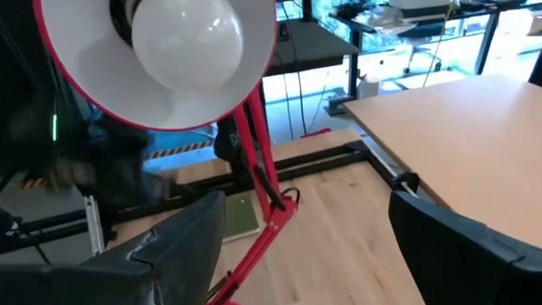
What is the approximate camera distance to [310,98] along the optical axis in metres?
2.942

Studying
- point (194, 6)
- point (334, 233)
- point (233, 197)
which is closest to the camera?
point (194, 6)

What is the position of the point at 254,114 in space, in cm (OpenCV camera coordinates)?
(-1.5, -3.7, 28.3)

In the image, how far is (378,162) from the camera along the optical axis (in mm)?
827

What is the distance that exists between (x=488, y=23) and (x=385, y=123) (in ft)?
9.145

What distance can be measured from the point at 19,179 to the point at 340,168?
295.2cm

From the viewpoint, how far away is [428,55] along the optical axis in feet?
10.950

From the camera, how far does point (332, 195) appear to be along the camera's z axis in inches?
30.21

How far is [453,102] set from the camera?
3.529ft

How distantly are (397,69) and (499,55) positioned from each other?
1089 mm

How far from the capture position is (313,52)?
106.1cm

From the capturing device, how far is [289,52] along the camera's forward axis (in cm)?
107.7

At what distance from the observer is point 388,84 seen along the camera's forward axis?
3187 mm

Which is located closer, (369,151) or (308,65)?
(369,151)

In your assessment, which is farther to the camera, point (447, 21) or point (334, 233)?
point (447, 21)

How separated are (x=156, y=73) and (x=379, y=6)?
2562mm

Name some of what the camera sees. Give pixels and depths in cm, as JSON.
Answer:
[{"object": "lightbulb", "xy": [184, 32], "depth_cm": 16.6}]

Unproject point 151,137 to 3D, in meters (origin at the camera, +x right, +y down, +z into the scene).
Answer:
(-0.186, -0.024, 0.462)
